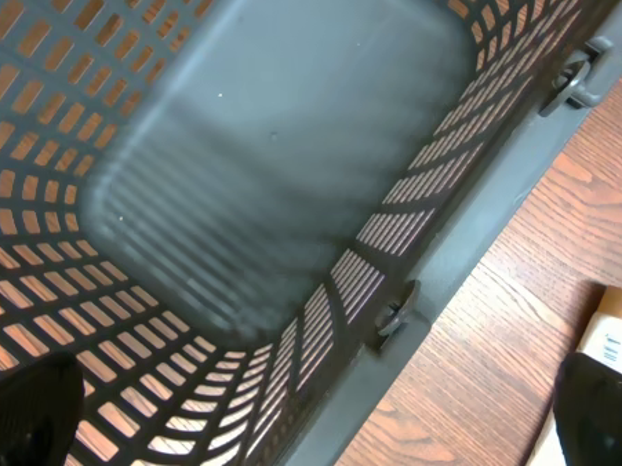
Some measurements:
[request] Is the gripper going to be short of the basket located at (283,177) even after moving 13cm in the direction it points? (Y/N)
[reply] Y
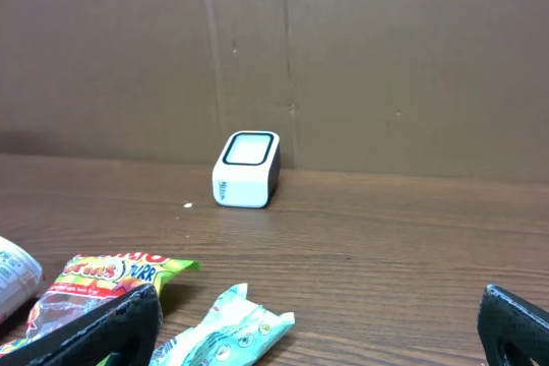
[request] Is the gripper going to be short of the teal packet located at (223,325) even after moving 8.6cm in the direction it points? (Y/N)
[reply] Y
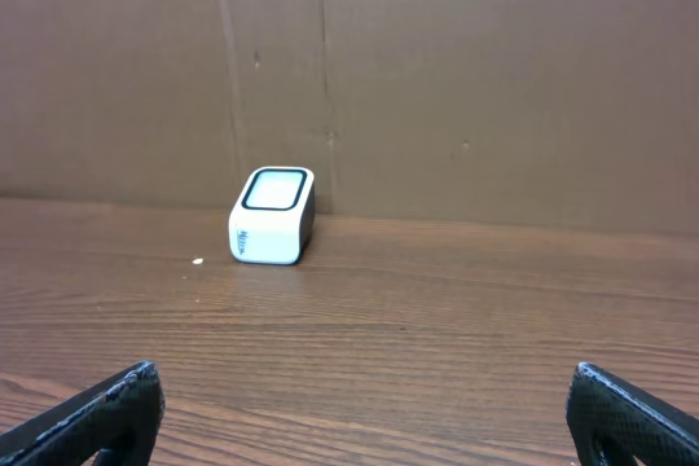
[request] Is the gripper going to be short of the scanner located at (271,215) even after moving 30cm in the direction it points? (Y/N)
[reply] Y
